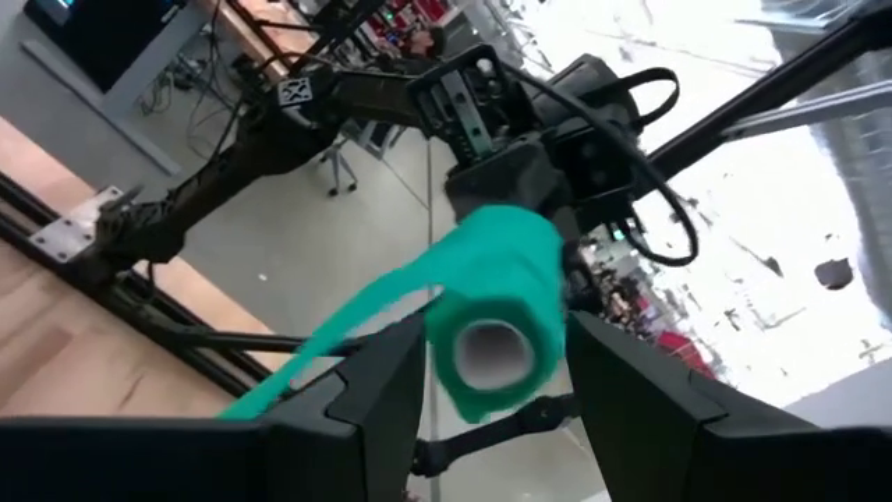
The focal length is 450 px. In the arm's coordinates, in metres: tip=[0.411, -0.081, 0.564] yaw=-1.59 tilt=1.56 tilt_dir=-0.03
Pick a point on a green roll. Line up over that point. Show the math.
Green roll: at (494, 318)
Spot straight below the gripper: below the image
Error right in the image ≈ 0.010 m
Error up in the image ≈ 0.026 m
Image right, in the arm's axes = (cos(yaw), sin(yaw)) = (cos(-1.59), sin(-1.59)) = (-0.019, -1.000)
Image up, in the arm's axes = (-sin(yaw), cos(yaw)) = (1.000, -0.019)
Move = error right × image right + error up × image up = 0.010 × (-0.019, -1.000) + 0.026 × (1.000, -0.019) = (0.026, -0.010) m
Target = tip + move = (0.411, -0.081) + (0.026, -0.010) = (0.437, -0.091) m
Distance to move = √(0.026² + (-0.010)²) = 0.028 m
Lined up to begin with (within 0.02 m)? 0.028 ≥ 0.02, so no
